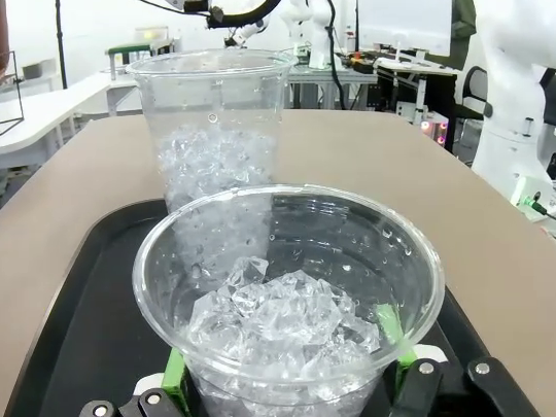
> I'm wondering how far point column 207, row 165 is from the tall iced cup at column 213, row 115.
1) 5cm 2) 3cm
2
> What's the depth of the tall iced cup at column 213, row 115 in this frame?
1) 17cm 2) 8cm
1
> between point column 377, row 116 and point column 552, row 103 which is further from camera
1) point column 377, row 116 2) point column 552, row 103
2
> How much more distant than point column 268, row 414 is point column 207, row 165?
1) 8cm 2) 16cm
1
> How far are point column 268, row 414 and point column 65, row 403 from each other?
1) 5cm 2) 24cm 3) 8cm 4) 14cm
4
> If I'm looking through this camera, how far away is point column 65, row 403?
1) 16cm 2) 24cm
1
> the depth at point column 113, row 41?
1) 82cm 2) 153cm 3) 285cm
3
> From the camera, how far is point column 351, row 59?
1) 137cm 2) 228cm 3) 50cm 4) 83cm
2
